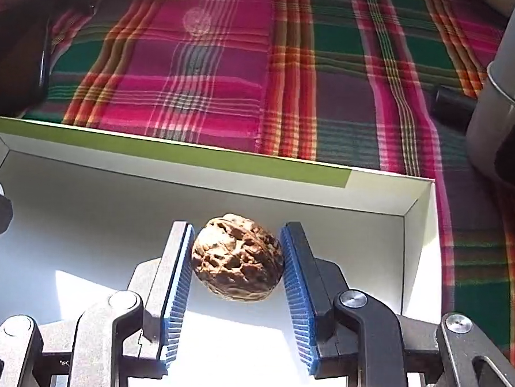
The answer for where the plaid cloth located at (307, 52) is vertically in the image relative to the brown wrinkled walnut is up.
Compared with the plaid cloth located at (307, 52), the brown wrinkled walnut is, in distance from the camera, closer.
